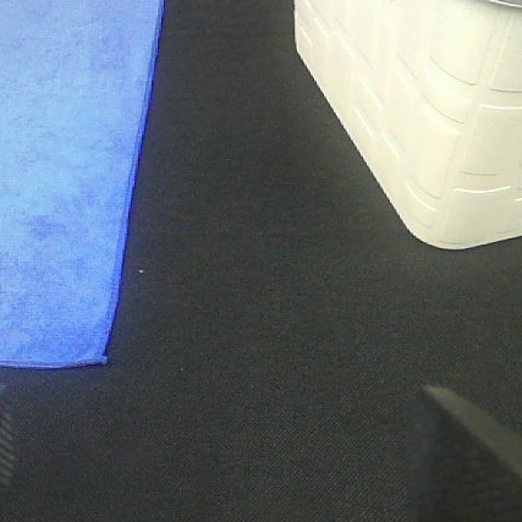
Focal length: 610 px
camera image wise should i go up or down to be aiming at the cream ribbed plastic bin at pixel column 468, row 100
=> Camera frame says up.
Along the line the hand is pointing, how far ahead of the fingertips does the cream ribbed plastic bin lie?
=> I'd say 21.9 cm.
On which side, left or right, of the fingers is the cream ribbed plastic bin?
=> Right.
